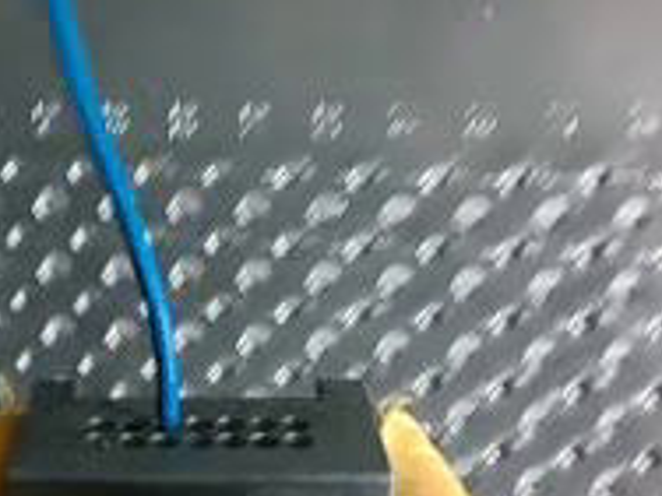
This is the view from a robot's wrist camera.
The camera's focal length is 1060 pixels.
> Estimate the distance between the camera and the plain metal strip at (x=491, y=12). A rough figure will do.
28 cm
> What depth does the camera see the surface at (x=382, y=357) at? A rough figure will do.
31 cm
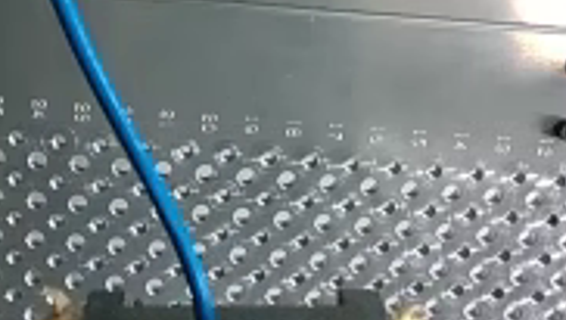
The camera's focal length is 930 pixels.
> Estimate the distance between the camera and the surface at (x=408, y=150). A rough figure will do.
45 cm
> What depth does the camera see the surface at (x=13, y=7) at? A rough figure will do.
42 cm
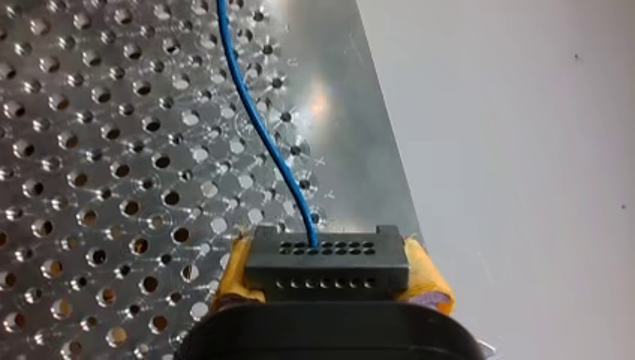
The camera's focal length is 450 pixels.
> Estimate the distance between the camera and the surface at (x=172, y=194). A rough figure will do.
24 cm
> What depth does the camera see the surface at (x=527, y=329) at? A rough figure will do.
29 cm
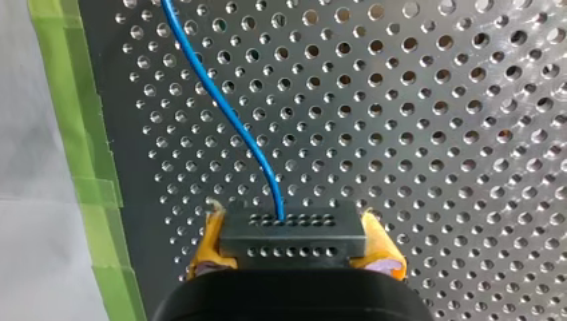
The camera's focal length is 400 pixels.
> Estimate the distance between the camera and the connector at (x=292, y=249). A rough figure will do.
12 cm
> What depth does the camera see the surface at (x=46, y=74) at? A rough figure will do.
31 cm
